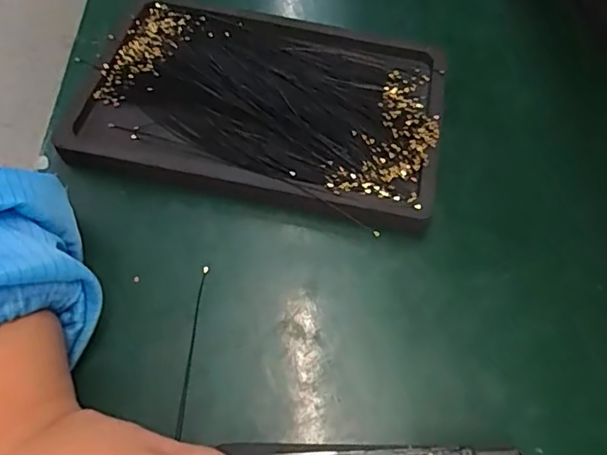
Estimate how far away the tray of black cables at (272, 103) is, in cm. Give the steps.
Edges: (70, 112), (436, 189)
Physical size ≈ 26.0 cm
Apparent size = √((436 - 70)² + (189 - 112)²) = 374 px
Focal length ≈ 530 px
Distance = focal length × physical size / apparent size = 530 × 26.0 / 374 = 36.8 cm
